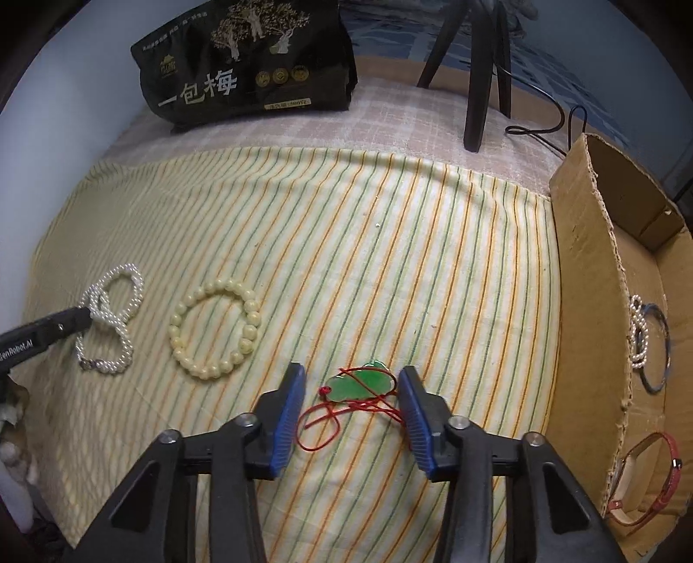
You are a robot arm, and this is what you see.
If you measured from the camera, would the point at (431, 143) or the point at (519, 397) be closer?
The point at (519, 397).

Is the distance from the camera to the point at (503, 115) smaller than the distance from the camera to the point at (522, 206)?
No.

Looking at this photo, what's the depth of the point at (148, 228)?
0.170 meters.

Quick one: depth of the point at (406, 192)?
0.158 meters.

What is the distance between the camera and the point at (500, 279)?
0.134 meters.

Could you work out the distance between the point at (500, 279) and the point at (503, 115)?
0.228 meters.

